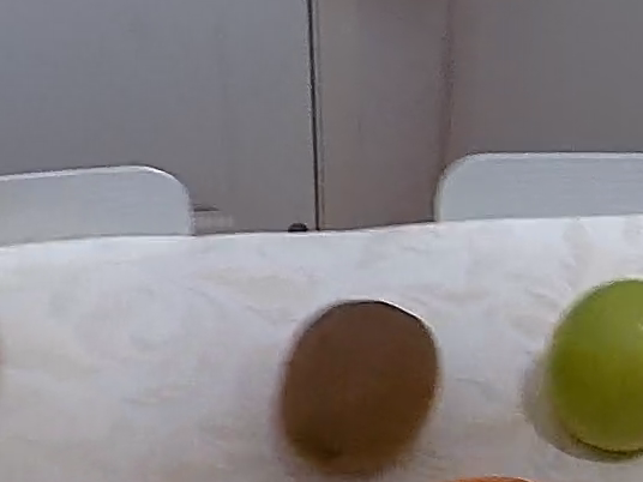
1. Someone sees this photo directly on a screen. Which half, left or right, should they look at to find the green apple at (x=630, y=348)?
right
2. If the robot visits the green apple first and then the kiwi, which way does it travel between them, left or right?
left
